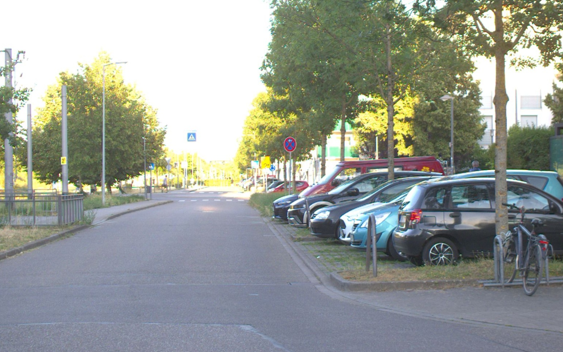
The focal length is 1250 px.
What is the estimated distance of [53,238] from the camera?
103ft

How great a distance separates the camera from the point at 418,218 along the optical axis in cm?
2046

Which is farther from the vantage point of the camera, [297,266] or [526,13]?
[297,266]

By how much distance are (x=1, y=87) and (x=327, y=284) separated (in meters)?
15.3

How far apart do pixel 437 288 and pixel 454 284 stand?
0.25m

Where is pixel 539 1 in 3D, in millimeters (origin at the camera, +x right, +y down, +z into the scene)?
(3470, -2327, 16747)

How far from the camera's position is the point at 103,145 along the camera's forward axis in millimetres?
76073

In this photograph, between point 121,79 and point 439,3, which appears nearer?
point 439,3

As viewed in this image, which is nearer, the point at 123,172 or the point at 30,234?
the point at 30,234

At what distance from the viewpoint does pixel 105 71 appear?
7833cm

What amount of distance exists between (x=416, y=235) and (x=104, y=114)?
192ft

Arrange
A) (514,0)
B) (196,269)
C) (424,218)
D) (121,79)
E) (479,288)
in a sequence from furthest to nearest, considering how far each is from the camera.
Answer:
(121,79)
(196,269)
(424,218)
(479,288)
(514,0)

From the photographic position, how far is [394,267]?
21757mm

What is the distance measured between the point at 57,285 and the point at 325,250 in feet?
29.5

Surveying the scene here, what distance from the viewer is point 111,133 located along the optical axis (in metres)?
76.0

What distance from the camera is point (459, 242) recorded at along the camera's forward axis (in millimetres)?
20269

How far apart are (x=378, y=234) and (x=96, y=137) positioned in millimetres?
54758

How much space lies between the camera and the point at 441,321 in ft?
46.9

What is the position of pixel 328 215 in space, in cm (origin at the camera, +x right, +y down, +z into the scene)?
(106, 89, 2821)

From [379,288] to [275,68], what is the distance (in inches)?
1348

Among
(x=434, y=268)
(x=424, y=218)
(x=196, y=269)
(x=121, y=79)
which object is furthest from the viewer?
(x=121, y=79)

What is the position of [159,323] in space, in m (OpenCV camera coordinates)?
(-1.33, 1.59, 13.62)

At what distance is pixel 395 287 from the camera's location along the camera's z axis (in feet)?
56.8
